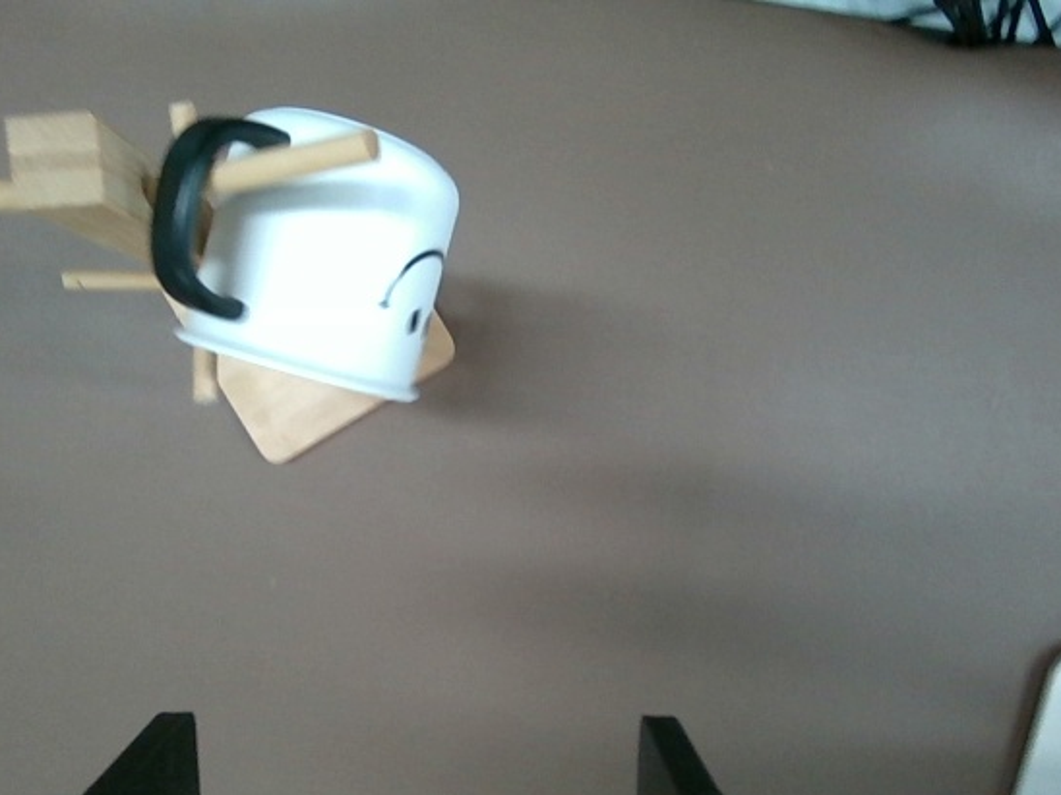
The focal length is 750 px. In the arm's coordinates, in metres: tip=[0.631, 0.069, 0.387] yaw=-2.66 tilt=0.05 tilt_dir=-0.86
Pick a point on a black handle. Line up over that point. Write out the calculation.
Black handle: at (190, 155)
Going straight down, the gripper lands at: (458, 533)
Offset right in the image ≈ -0.069 m
Offset up in the image ≈ 0.156 m
Image right, in the arm's axes = (cos(yaw), sin(yaw)) = (cos(-2.66), sin(-2.66)) = (-0.886, -0.463)
Image up, in the arm's axes = (-sin(yaw), cos(yaw)) = (0.463, -0.886)
Move = offset right × image right + offset up × image up = -0.069 × (-0.886, -0.463) + 0.156 × (0.463, -0.886) = (0.133, -0.106) m
Goal = tip + move = (0.631, 0.069) + (0.133, -0.106) = (0.764, -0.037) m
Distance to move = √(0.133² + (-0.106)²) = 0.170 m
Lined up before the move (within 0.02 m)? 0.170 ≥ 0.02, so no
